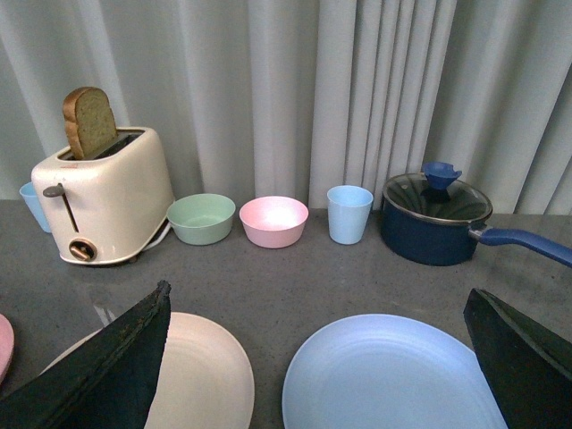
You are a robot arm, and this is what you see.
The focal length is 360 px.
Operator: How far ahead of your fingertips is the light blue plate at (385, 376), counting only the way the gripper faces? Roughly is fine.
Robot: 17 centimetres.
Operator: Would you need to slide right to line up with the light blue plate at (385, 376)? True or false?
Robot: True.
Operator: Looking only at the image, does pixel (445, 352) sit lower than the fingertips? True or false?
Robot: True.
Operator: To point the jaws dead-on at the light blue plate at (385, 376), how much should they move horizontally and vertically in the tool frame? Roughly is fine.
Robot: Right: 10 centimetres, then down: 27 centimetres.
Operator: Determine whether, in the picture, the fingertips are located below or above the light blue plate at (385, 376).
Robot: Above.
